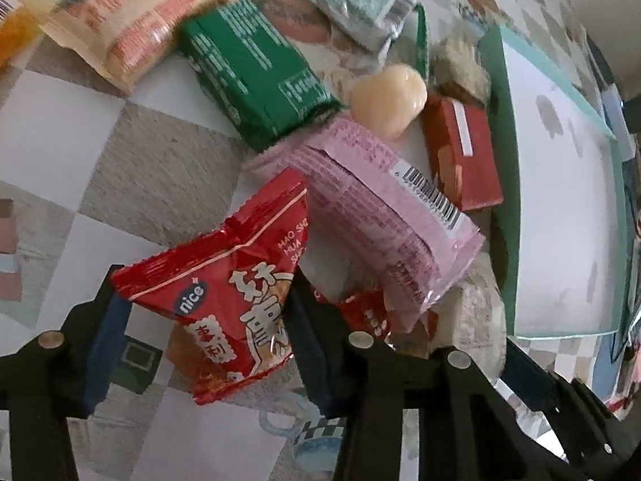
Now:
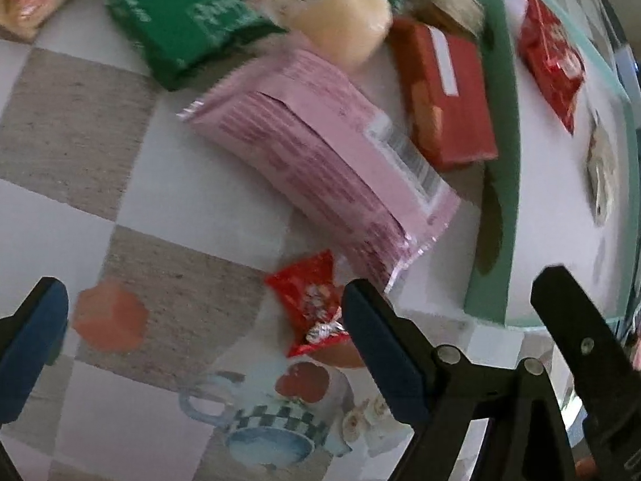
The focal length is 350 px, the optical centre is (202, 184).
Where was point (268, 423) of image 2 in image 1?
[330, 433]
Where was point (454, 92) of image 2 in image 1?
[470, 154]
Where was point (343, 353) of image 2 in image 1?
hidden
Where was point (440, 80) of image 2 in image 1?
[460, 144]
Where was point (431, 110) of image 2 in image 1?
[454, 169]
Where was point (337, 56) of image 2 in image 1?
[384, 126]
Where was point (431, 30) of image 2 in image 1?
[453, 104]
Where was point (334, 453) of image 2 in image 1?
hidden
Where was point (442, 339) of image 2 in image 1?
hidden
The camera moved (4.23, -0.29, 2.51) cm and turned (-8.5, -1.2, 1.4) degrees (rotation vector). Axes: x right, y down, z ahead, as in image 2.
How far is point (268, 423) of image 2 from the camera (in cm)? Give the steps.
Same point in image 1: (330, 433)
Lens distortion: too large to triangulate
Depth by eye ≈ 13.1 cm
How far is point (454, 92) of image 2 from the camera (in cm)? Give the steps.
Same point in image 1: (470, 154)
Lens distortion: too large to triangulate
Depth by eye ≈ 12.2 cm
